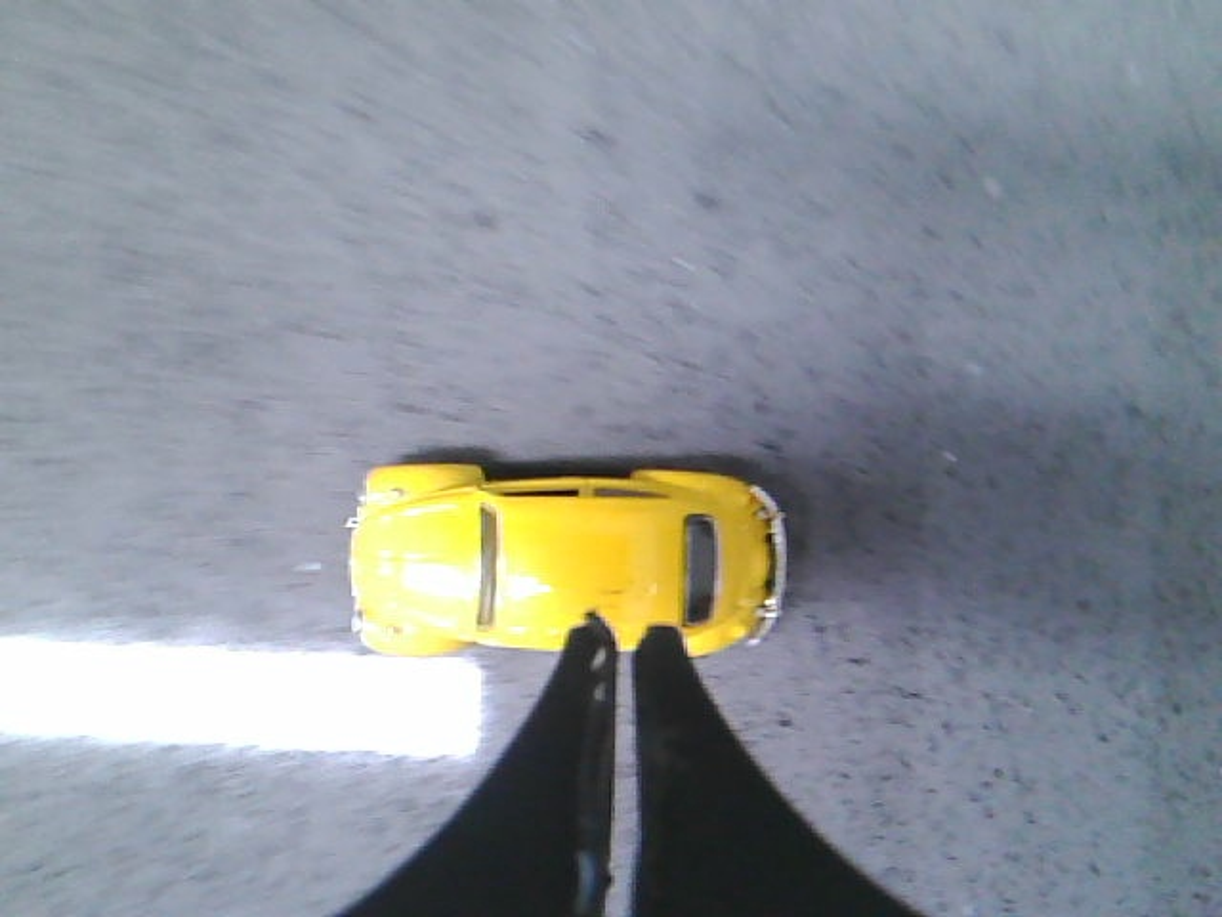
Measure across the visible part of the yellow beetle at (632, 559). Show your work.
Actual size ≈ 10.5 cm
Opposite edges: (350, 559), (785, 559)
Size in pixels = 785 − 350 = 435 px
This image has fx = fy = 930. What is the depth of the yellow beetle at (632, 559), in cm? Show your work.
Depth = focal length × actual size / size in pixels = 930 × 10.5 / 435 = 22.4 cm
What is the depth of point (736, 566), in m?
0.216
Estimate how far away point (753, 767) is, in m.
0.083
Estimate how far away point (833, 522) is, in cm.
25.1
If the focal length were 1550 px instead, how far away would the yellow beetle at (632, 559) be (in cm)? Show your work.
Depth = focal length × actual size / size in pixels = 1550 × 10.5 / 435 = 37.4 cm
